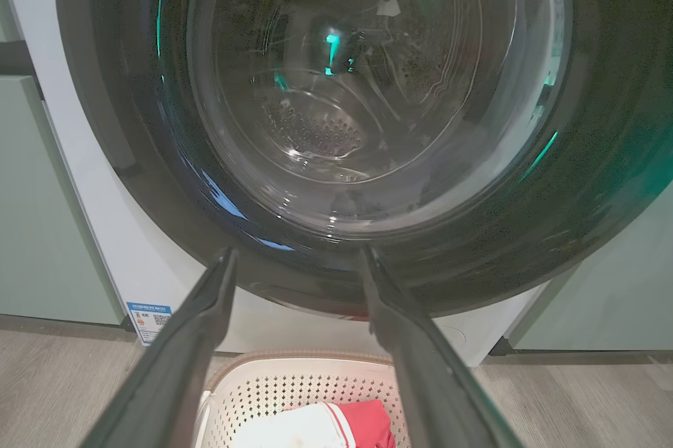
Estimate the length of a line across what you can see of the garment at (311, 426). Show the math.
Actual size ≈ 21.4 cm
Edges: (242, 426), (390, 426)
Apparent size = 390 − 242 = 148 px
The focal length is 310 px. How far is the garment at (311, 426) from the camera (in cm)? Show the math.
Distance = focal length × actual size / apparent size = 310 × 21.4 / 148 = 44.8 cm
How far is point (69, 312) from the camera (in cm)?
49.8
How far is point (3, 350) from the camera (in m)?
0.56
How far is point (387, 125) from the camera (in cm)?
32.8
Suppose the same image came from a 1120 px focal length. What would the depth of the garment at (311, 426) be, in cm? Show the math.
Distance = focal length × actual size / apparent size = 1120 × 21.4 / 148 = 161.9 cm
